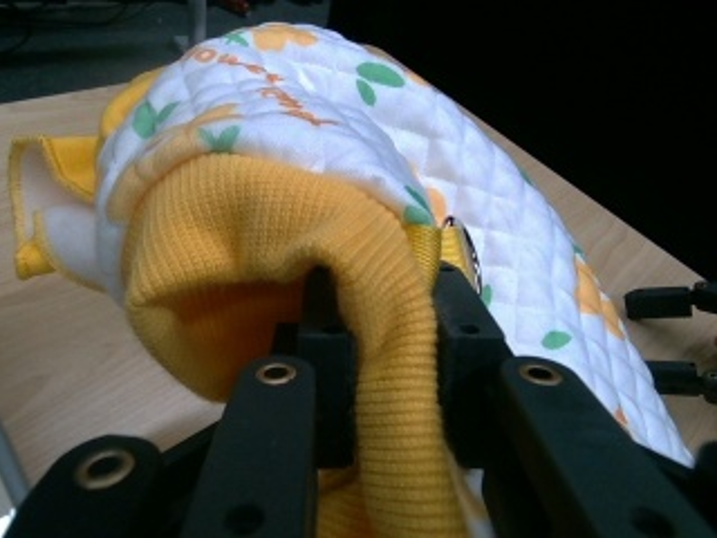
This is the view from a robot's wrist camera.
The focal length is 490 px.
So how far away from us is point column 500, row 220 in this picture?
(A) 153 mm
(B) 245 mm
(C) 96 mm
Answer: A
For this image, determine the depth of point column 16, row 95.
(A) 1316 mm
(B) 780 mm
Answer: A
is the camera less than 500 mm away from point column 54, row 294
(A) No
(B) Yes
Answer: B
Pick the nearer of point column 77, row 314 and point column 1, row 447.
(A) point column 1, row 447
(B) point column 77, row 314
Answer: A
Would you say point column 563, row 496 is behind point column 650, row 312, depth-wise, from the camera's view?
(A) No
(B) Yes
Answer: A
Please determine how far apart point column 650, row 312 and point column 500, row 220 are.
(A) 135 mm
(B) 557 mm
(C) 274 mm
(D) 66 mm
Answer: C
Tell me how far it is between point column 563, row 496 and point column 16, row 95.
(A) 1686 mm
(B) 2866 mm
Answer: A
